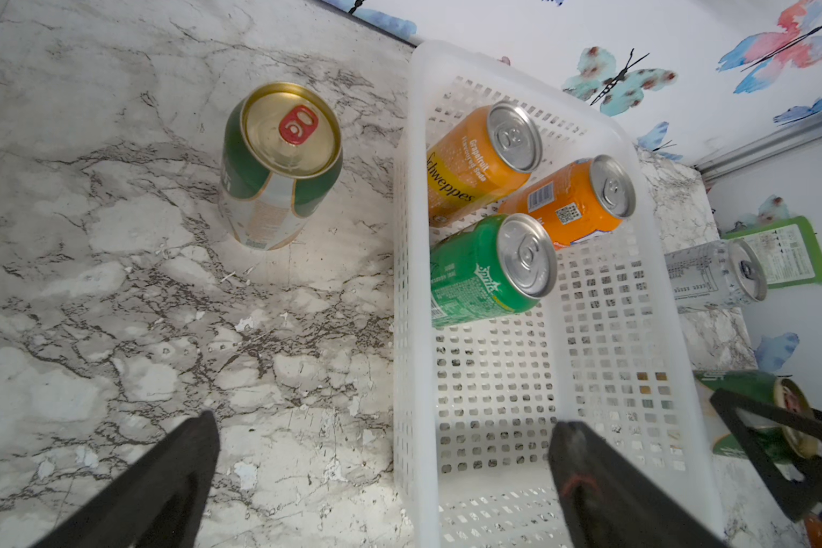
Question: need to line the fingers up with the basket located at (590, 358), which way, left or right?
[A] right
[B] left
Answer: A

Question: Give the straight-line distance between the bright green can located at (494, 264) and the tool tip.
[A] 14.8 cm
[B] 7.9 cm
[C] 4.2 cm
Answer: A

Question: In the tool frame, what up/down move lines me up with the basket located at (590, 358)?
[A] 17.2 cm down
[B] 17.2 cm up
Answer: A

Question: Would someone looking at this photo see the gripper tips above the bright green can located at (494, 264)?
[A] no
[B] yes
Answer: A

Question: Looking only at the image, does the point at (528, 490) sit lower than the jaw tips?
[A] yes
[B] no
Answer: A

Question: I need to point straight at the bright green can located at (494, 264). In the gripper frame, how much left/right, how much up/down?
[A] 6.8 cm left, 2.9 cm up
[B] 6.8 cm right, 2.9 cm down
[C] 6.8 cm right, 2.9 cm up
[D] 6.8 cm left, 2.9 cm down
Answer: B

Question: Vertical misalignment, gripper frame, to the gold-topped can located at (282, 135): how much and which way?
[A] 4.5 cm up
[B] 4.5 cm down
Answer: A

